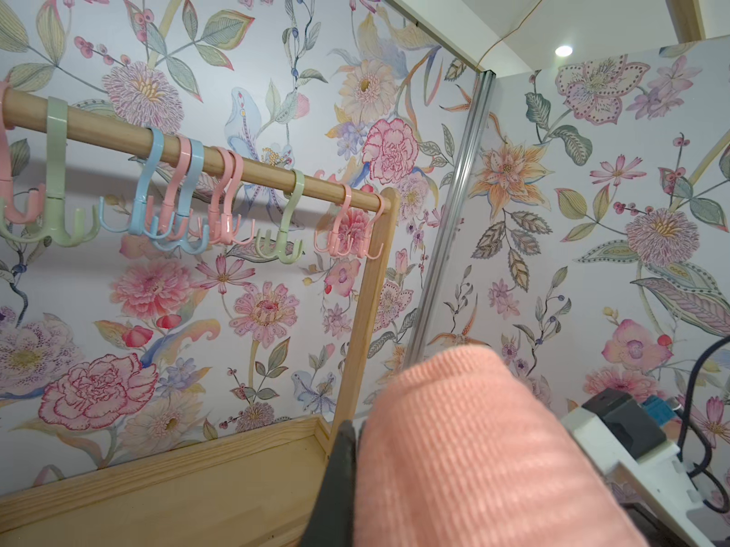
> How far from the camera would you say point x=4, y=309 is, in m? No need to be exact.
approximately 0.43 m
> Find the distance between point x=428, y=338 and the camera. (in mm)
approximately 959 mm
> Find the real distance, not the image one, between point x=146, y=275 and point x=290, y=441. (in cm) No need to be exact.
approximately 46 cm
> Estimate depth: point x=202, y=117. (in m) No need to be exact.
approximately 0.50 m
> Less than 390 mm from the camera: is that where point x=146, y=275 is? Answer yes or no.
no
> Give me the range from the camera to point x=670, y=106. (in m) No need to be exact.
approximately 0.56 m
